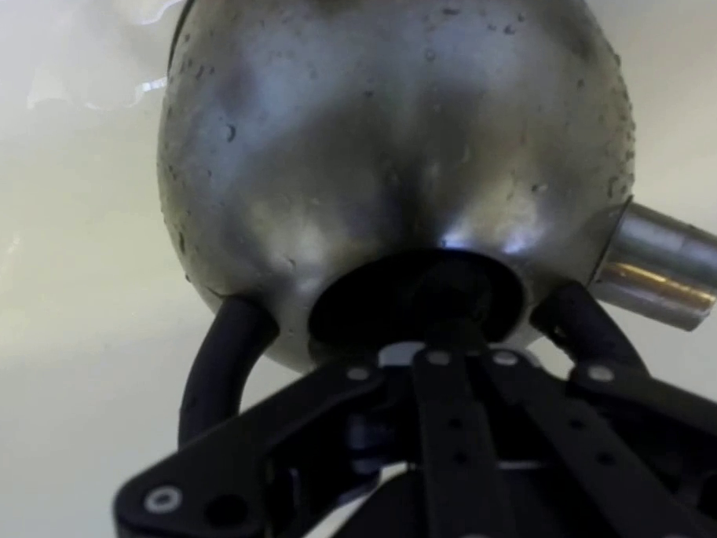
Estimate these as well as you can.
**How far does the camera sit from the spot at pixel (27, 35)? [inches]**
around 9.2 inches

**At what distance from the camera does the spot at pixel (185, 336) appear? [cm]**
around 37.3 centimeters

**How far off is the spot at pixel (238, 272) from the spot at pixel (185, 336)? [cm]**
around 24.1 centimeters

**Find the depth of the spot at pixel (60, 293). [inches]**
around 13.9 inches

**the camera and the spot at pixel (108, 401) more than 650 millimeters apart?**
nope

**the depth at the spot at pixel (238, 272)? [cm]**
around 15.0 centimeters

